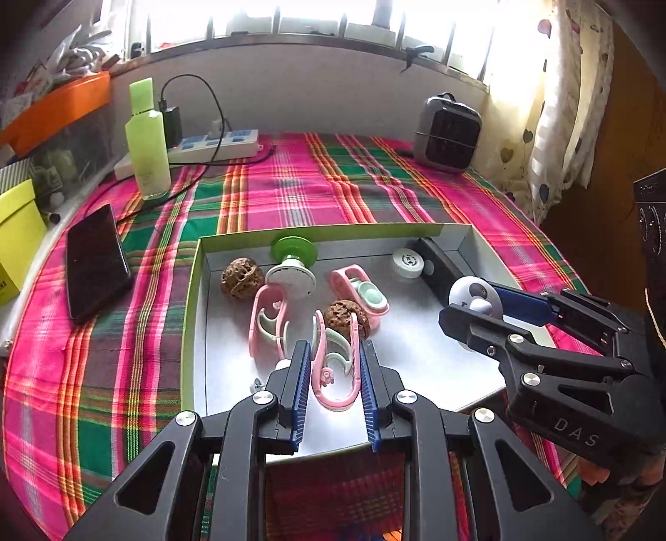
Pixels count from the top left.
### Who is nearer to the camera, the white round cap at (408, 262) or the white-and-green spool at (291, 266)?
The white-and-green spool is closer.

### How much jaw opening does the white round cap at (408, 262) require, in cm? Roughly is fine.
roughly 3 centimetres

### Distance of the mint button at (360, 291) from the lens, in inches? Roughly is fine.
Close to 6 inches.

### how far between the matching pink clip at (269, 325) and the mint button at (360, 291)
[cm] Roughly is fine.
I'd say 6 centimetres.

